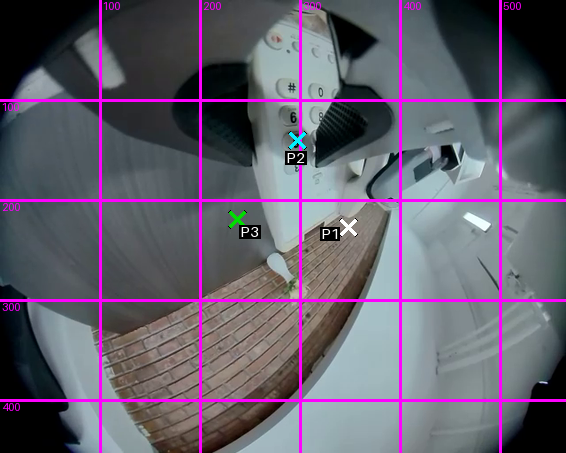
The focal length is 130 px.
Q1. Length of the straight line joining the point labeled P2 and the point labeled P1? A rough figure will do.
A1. 1860 millimeters.

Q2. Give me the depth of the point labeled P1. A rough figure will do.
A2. 1727 millimeters.

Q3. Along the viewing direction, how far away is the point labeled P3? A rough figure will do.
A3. 393 millimeters.

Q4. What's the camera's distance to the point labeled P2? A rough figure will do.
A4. 91 millimeters.

